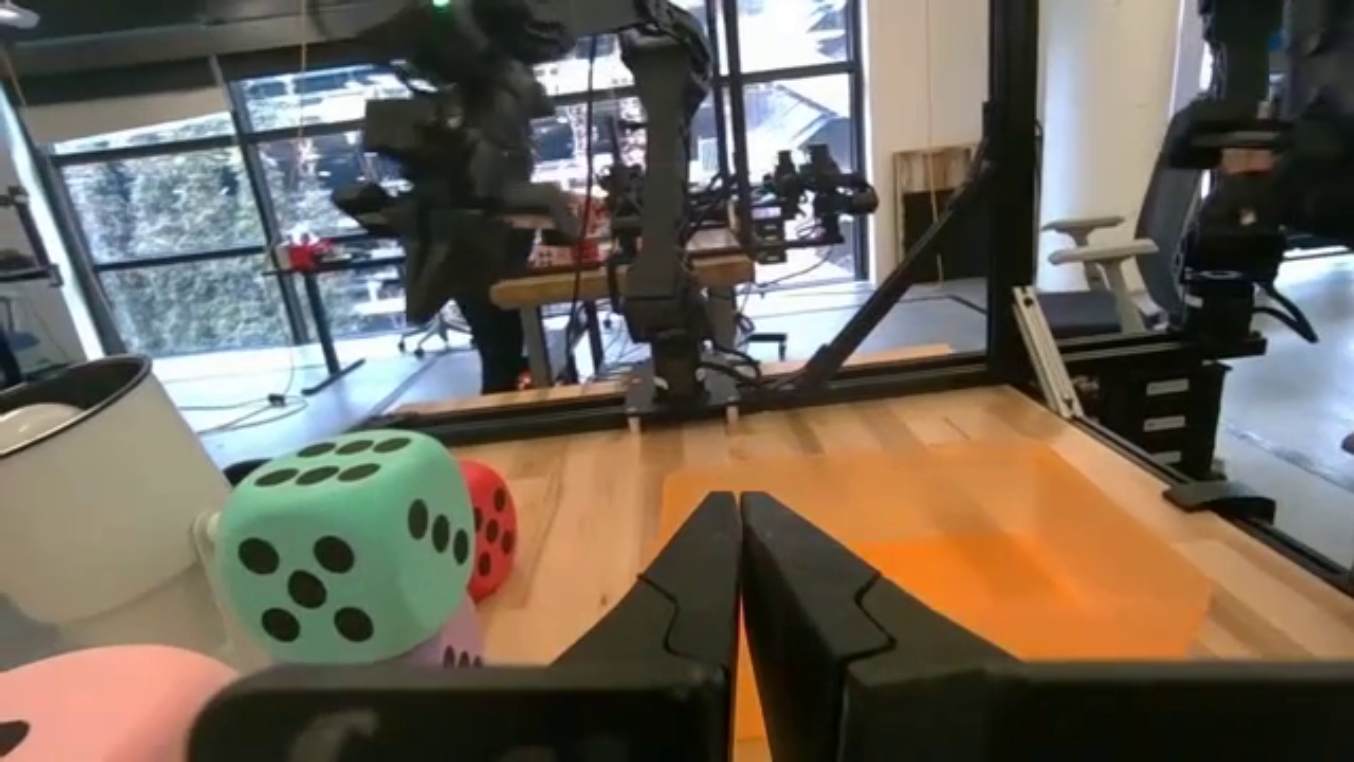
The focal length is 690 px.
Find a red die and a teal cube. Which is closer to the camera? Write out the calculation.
Red die: pixel (491, 498), depth ≈ 47.9 cm
Teal cube: pixel (345, 532), depth ≈ 26.6 cm
Comparison: 26.6 < 47.9
Closer to the camera: teal cube
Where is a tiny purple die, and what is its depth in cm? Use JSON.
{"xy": [453, 648], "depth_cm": 33.0}
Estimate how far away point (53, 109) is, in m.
4.054
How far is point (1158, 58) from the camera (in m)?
2.963
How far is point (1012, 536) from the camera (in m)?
0.468
